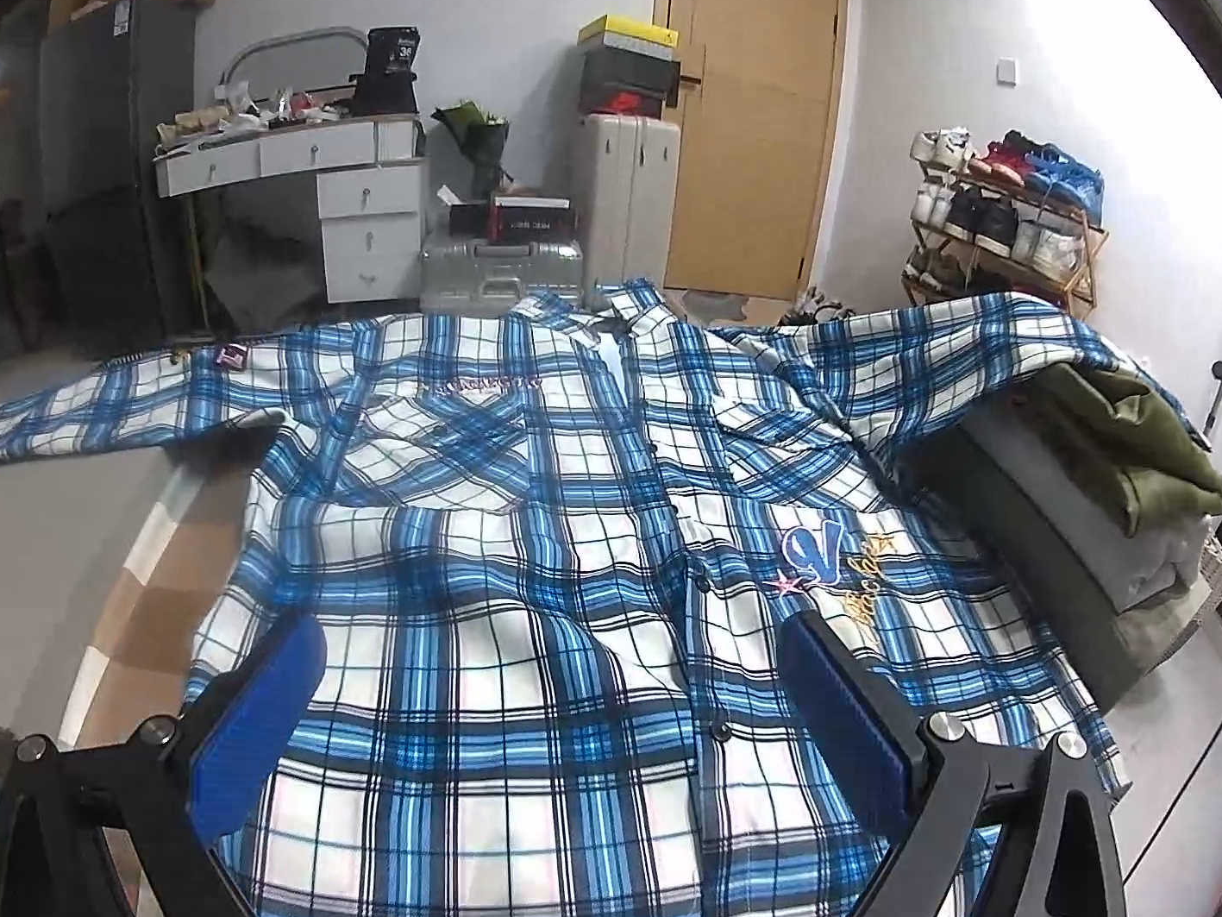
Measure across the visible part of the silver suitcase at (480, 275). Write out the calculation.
Real span ≈ 46.8 cm
Endpoints: (421, 271), (582, 283)
Span in pixels = √((582 - 421)² + (283 - 271)²) = 161 px
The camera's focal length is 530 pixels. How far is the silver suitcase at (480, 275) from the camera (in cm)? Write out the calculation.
Distance = focal length · real span / span in pixels = 530 · 46.8 / 161 = 154.1 cm
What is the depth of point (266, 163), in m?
1.327
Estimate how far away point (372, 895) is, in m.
0.147
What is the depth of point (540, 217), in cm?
140.8
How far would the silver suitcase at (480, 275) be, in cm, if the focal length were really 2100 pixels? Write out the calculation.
Distance = focal length · real span / span in pixels = 2100 · 46.8 / 161 = 610.4 cm
